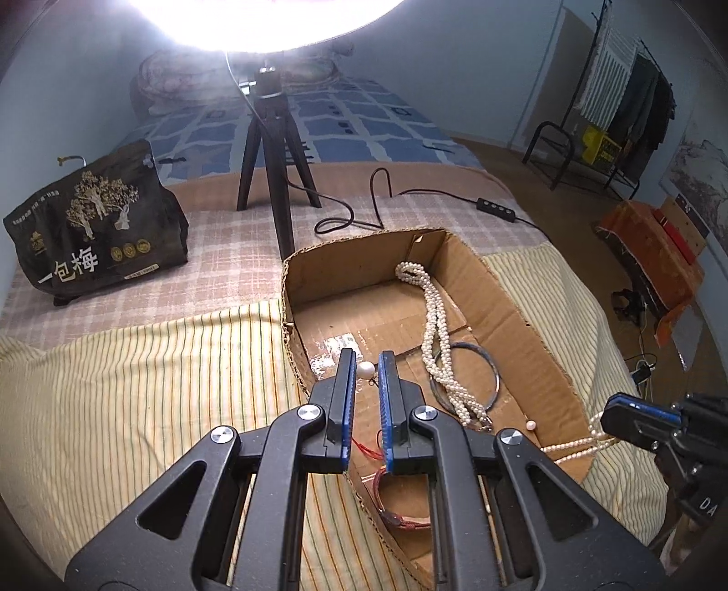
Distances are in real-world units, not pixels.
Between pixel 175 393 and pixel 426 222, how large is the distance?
0.350 m

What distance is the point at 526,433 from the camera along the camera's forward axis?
19.4cm

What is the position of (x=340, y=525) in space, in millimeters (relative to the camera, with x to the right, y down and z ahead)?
(-17, 168, 144)

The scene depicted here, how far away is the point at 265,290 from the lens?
264 mm

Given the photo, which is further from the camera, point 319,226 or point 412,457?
point 319,226

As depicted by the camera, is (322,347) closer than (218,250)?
Yes

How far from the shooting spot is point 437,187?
43.4 centimetres

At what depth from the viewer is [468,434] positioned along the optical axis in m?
0.072

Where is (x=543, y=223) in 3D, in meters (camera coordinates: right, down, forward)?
(0.858, -0.303, 1.122)

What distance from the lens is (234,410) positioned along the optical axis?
0.613 ft

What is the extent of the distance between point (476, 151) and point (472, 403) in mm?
1739

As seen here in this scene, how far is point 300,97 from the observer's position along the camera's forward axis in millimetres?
761

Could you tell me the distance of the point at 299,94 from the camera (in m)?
0.781

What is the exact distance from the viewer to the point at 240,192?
1.036 feet

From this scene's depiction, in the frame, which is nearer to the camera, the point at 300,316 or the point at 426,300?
the point at 300,316

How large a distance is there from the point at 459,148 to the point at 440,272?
1.665 feet

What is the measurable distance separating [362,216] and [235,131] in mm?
446

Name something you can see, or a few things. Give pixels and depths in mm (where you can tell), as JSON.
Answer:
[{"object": "black tripod", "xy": [273, 182], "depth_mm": 249}, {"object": "open cardboard box", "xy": [514, 309], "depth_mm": 213}, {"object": "metal bangle", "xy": [492, 364]}, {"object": "red bracelet", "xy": [401, 518]}, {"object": "loose pearl earring", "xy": [530, 425], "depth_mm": 194}, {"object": "black printed bag", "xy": [96, 227]}]
